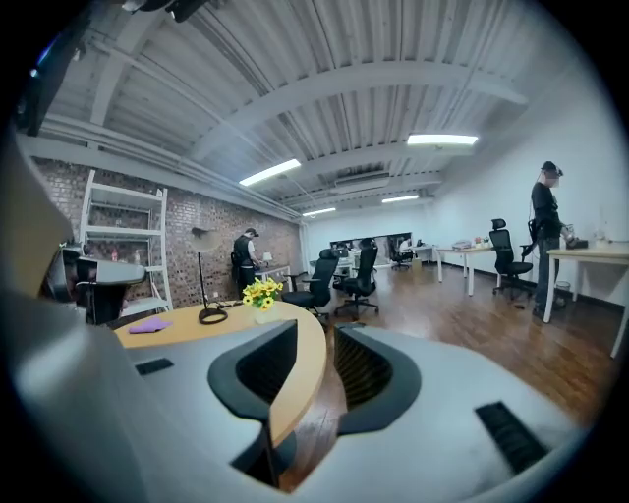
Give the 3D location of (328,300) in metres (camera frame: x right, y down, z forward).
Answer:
(0.168, 0.658, 1.839)

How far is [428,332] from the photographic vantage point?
4.033ft

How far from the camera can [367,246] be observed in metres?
1.940

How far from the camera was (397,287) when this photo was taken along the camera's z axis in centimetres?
297.1

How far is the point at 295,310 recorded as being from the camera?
67.2 centimetres

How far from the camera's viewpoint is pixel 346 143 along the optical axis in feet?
8.009

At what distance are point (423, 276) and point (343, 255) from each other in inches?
90.62

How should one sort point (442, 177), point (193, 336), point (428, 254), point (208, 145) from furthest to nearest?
1. point (428, 254)
2. point (442, 177)
3. point (208, 145)
4. point (193, 336)

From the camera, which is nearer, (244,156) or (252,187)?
(244,156)

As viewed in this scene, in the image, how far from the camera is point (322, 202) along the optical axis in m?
4.986

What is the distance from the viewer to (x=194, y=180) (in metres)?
2.198

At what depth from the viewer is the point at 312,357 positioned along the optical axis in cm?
33.6

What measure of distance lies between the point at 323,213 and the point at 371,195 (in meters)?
1.789

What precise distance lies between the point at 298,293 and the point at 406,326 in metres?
1.455

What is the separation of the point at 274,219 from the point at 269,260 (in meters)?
1.897

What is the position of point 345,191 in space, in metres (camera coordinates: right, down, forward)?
(0.820, -1.595, 3.887)

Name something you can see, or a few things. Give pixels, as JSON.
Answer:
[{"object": "cloth", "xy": [150, 327]}]

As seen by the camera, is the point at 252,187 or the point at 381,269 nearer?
the point at 252,187
